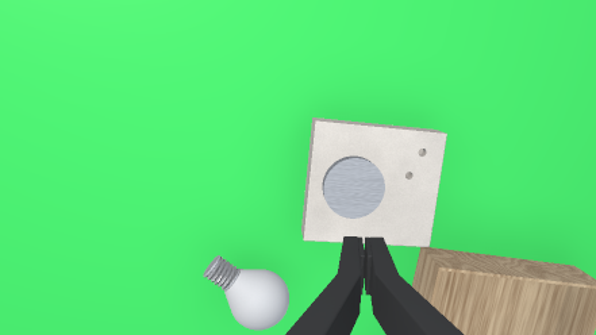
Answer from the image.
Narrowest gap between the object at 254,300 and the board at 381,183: 2.5 cm
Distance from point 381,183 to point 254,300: 8.8 cm
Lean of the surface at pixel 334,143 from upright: 90 degrees
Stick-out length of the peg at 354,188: 0.6 cm
